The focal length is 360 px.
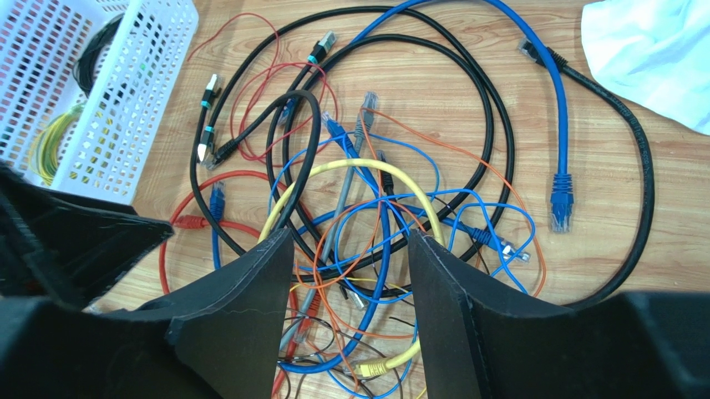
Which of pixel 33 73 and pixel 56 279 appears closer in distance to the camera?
pixel 56 279

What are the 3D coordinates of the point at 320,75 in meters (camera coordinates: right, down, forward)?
(-0.032, -0.131, 0.380)

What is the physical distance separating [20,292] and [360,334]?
0.218 m

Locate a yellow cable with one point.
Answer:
(363, 163)

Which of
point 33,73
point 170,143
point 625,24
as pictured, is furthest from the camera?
point 33,73

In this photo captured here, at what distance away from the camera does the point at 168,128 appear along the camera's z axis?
0.438 meters

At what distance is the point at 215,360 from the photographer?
68mm

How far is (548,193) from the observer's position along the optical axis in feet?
0.918

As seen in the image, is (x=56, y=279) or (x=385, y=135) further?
(x=385, y=135)

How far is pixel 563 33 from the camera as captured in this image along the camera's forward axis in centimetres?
31.2

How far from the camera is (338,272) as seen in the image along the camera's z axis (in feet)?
0.992

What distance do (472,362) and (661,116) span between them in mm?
308

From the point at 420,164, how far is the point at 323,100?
0.422 feet

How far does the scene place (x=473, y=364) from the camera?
0.068 metres

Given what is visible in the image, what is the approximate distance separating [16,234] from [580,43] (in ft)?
1.386

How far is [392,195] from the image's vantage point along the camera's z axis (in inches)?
11.01

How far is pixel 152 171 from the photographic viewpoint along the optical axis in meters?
0.426

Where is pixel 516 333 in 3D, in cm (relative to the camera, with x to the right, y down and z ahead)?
(2.3, 1.9, 5.0)
